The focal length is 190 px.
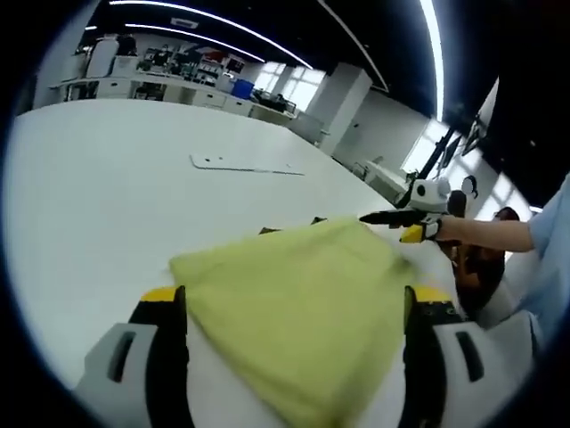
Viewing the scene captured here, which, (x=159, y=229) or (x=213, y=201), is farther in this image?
(x=213, y=201)

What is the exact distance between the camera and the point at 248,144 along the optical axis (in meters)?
0.504

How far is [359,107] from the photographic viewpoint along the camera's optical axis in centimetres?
427.5

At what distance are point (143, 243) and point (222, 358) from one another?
13.2 centimetres

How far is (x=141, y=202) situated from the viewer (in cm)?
17.8

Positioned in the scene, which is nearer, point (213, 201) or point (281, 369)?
point (281, 369)

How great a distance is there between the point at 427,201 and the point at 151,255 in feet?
1.423

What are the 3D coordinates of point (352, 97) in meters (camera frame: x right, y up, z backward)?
(1.333, 2.530, -3.548)

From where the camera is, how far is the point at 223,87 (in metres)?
2.076

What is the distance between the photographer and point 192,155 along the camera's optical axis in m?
0.315

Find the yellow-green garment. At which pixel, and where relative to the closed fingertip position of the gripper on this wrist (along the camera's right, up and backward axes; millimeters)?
(302,302), offset (11, -41, -44)

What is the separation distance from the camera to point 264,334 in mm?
125

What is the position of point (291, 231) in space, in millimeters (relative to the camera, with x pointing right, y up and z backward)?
(-2, -29, -249)

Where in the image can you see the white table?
(89, 196)

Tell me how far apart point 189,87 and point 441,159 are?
7.613 ft

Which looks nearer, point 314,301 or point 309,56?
point 314,301

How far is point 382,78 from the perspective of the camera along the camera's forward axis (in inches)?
124.13

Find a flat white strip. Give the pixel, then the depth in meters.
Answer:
[244, 165], 0.376 meters

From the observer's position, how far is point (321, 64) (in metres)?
4.089

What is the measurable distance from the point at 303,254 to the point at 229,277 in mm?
99
